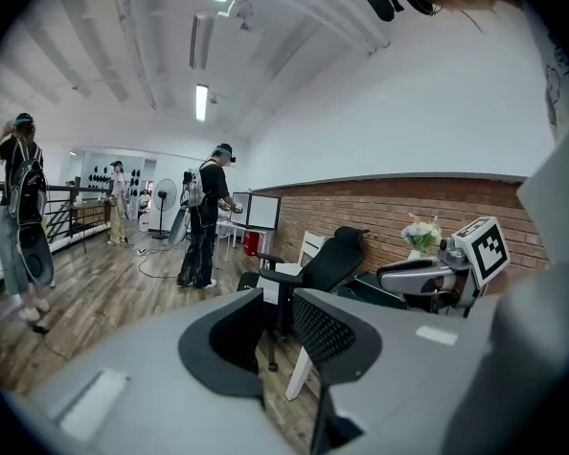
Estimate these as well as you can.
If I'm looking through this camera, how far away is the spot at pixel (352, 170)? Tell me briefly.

Somewhere near 3.5 feet.

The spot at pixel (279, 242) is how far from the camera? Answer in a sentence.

The spot at pixel (279, 242) sits about 7.1 feet away.

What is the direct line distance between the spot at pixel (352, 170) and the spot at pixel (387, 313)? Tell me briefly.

About 4.0 feet.

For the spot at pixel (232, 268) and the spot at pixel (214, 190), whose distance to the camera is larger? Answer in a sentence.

The spot at pixel (232, 268) sits farther back.

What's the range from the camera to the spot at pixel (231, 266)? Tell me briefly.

7.2 feet or so.

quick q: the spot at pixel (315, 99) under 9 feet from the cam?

Yes

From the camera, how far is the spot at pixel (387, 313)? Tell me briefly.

Maybe 0.2 feet.

